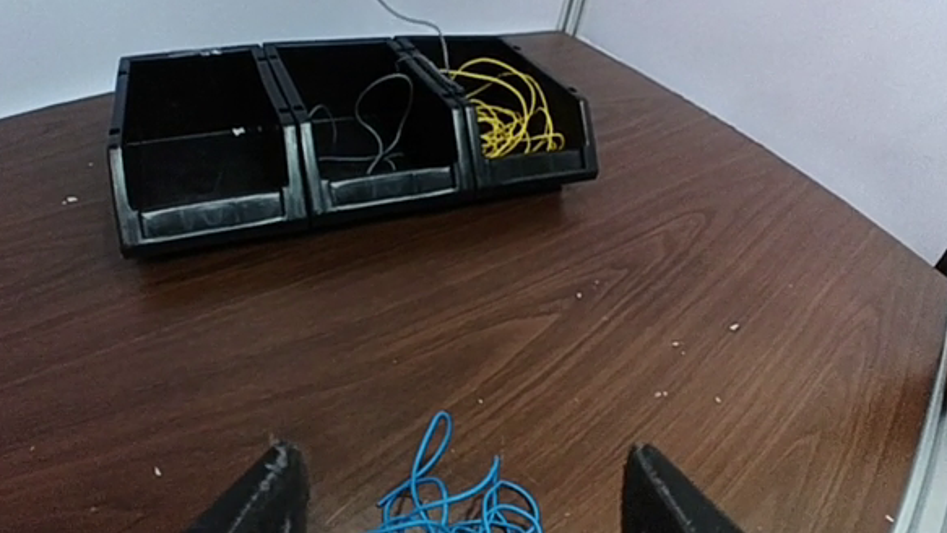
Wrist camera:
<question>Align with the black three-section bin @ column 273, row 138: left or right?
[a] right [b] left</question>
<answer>b</answer>
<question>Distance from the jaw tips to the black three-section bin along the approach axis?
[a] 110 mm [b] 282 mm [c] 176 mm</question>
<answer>b</answer>
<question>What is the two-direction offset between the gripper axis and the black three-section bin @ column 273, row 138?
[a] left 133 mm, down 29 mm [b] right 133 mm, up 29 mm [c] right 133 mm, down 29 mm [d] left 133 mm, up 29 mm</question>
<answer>a</answer>
